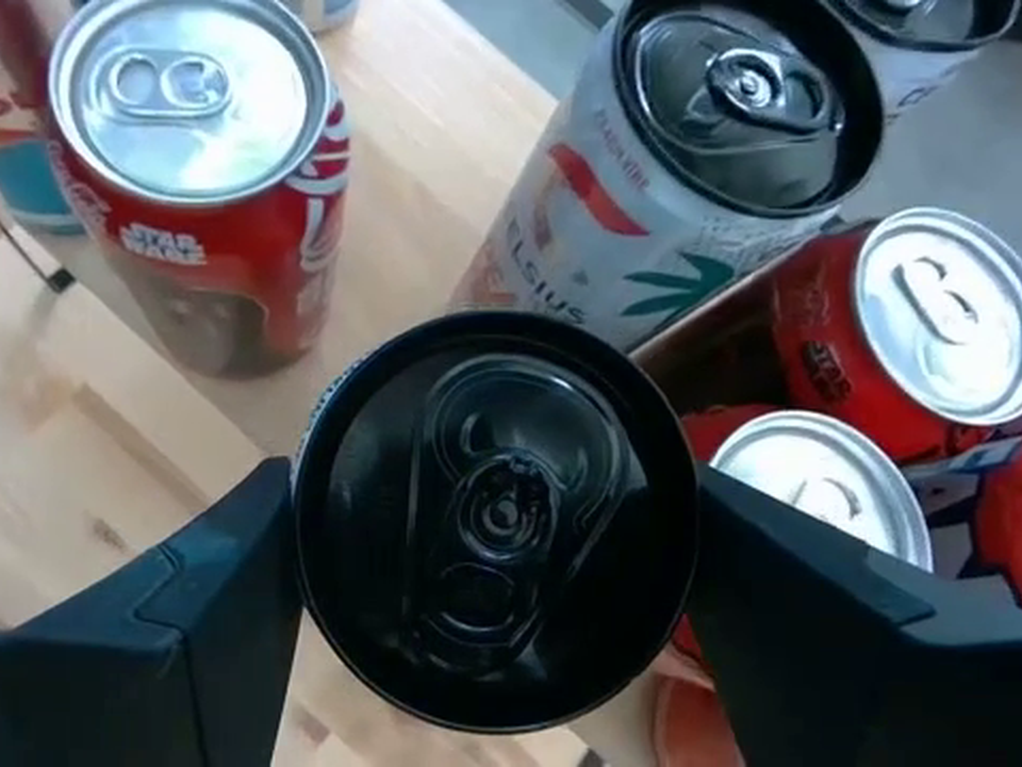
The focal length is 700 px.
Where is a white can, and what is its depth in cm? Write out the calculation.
Pixel: (631, 226)
Opposite edges: (557, 111), (795, 244)
Apparent span = sqrt((795 - 557)^2 + (244 - 111)^2) = 273 px
Real span ≈ 5.2 cm
Depth = focal length * real span / apparent span = 700 * 5.2 / 273 = 13.3 cm
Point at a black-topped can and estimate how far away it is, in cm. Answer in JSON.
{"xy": [920, 35], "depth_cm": 14.0}
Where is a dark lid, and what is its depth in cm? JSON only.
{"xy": [495, 480], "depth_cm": 9.4}
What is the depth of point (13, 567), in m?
0.348
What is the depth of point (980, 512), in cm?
17.4
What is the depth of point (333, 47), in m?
0.294
